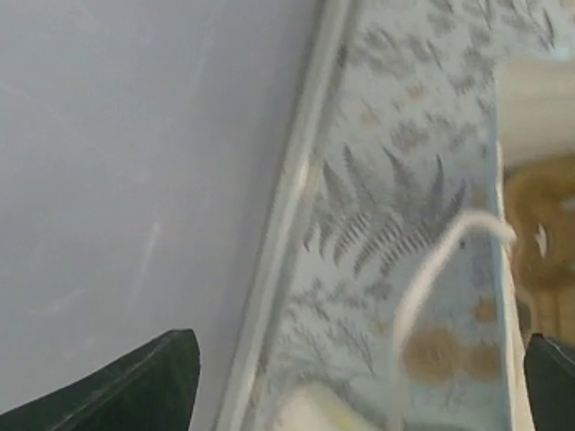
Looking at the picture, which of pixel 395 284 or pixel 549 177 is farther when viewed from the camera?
pixel 395 284

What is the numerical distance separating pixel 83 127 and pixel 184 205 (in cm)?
11.6

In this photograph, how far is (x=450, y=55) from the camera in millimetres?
491

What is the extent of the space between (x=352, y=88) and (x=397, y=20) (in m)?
0.062

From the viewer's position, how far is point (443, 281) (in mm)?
477

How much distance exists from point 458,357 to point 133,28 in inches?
12.30

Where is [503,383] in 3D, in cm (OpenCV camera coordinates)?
(16.0, 12.5, 45.8)

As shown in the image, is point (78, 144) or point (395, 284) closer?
point (78, 144)

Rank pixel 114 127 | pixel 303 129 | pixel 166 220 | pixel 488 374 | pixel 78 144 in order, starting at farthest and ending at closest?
1. pixel 303 129
2. pixel 488 374
3. pixel 166 220
4. pixel 114 127
5. pixel 78 144

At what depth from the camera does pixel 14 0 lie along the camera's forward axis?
0.262 metres

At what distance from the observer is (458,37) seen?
491mm

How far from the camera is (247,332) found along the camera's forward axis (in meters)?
0.533

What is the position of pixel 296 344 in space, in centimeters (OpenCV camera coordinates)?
(0.8, 10.2, 50.8)

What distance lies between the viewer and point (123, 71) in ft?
1.099

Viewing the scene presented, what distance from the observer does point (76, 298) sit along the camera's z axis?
341 mm

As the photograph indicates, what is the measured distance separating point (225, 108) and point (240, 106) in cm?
2.4

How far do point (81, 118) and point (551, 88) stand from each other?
209 millimetres

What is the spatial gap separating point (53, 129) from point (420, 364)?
0.308 metres

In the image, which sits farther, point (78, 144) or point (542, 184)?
point (542, 184)

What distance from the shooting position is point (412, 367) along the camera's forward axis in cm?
47.9

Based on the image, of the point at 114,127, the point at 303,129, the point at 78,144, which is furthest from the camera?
the point at 303,129

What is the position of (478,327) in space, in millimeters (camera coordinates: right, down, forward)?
(142, 83, 467)

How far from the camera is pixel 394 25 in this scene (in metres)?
0.507
